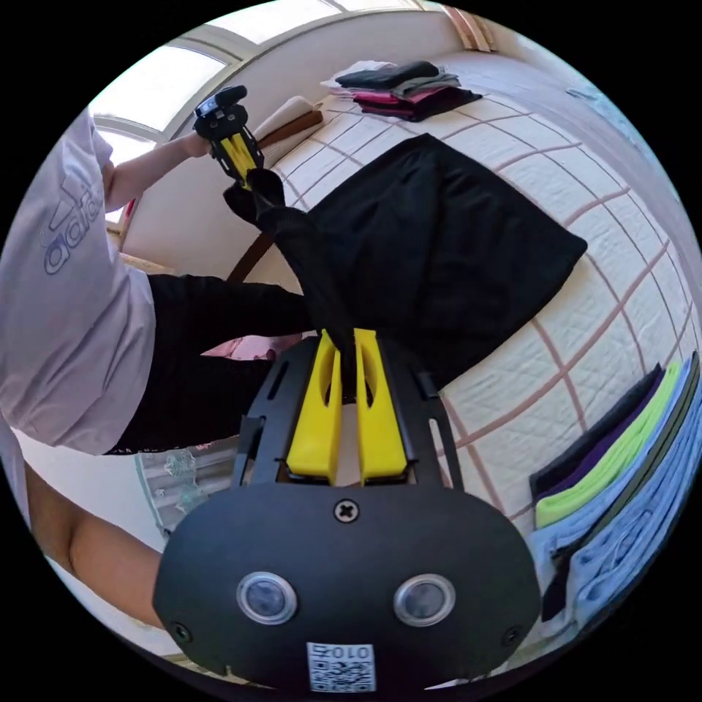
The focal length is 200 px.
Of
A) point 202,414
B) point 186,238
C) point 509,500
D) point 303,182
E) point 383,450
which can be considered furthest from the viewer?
point 186,238

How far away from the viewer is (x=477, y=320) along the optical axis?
0.825 feet

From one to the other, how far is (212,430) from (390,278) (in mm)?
431

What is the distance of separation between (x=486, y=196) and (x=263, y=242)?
58.02 inches

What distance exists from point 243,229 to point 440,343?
145.4cm

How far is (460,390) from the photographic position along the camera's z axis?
0.889ft

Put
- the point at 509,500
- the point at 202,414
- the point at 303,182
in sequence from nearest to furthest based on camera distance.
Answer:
the point at 509,500 < the point at 202,414 < the point at 303,182

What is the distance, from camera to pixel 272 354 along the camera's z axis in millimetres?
750

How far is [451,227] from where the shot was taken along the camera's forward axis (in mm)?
268

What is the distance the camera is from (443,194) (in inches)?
10.61

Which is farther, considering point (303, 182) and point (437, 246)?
point (303, 182)

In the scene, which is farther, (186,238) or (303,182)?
(186,238)

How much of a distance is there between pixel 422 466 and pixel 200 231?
61.96 inches

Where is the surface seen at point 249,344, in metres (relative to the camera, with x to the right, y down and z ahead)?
(-0.443, -0.059, 0.819)

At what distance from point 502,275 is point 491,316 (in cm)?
6.9

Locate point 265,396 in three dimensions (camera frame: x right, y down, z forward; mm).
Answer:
(-37, 16, 82)

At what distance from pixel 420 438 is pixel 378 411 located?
0.019 meters

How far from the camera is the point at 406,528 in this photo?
0.041 m

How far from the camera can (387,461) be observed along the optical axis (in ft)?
0.207

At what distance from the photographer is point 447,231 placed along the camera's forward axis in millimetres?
270

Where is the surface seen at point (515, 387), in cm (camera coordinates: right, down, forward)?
(23.2, 4.0, 23.2)

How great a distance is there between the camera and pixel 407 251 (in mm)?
292

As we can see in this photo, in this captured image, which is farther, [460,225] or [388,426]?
[460,225]
